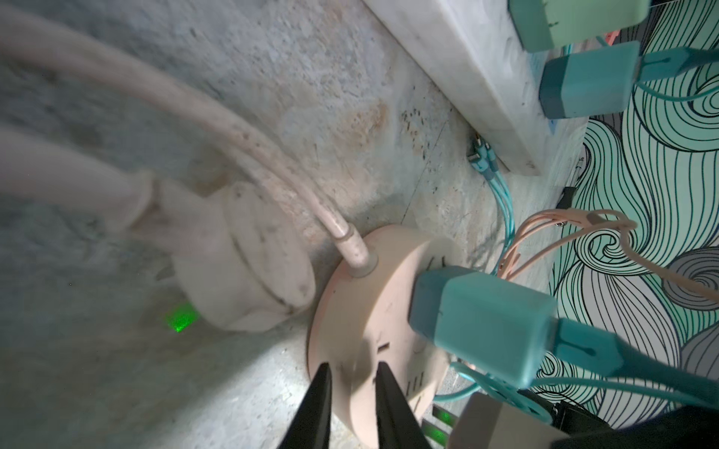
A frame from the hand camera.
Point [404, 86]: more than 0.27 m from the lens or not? No
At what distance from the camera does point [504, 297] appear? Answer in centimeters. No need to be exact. 9 cm
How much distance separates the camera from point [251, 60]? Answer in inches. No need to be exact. 3 in
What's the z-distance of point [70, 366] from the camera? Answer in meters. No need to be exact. 0.06 m
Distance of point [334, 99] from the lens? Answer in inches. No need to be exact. 4 in
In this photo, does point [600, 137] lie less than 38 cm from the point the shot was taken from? No
